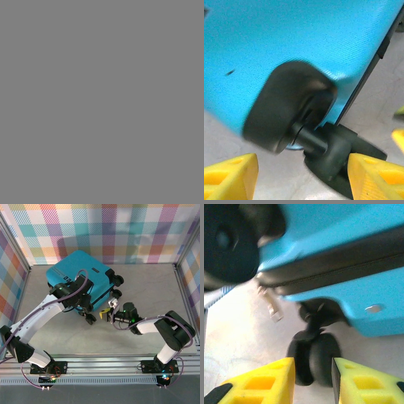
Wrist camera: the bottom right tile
the twin wheel seen at (315,349) distance (gripper tips) - 69 mm
